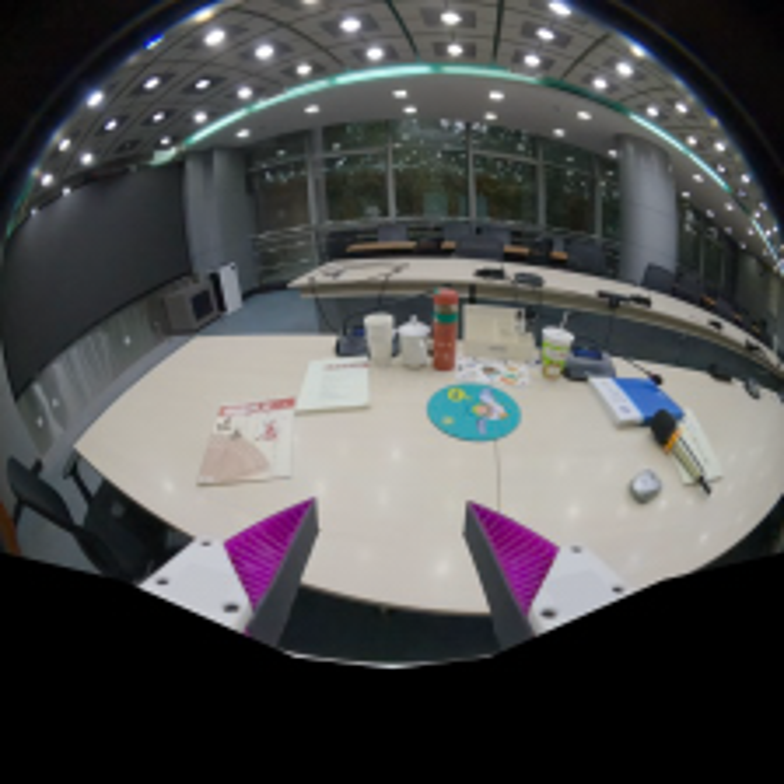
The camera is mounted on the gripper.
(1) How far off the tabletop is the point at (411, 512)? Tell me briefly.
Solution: It's 0.000 m up.
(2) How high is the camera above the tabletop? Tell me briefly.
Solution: It's 0.428 m up.
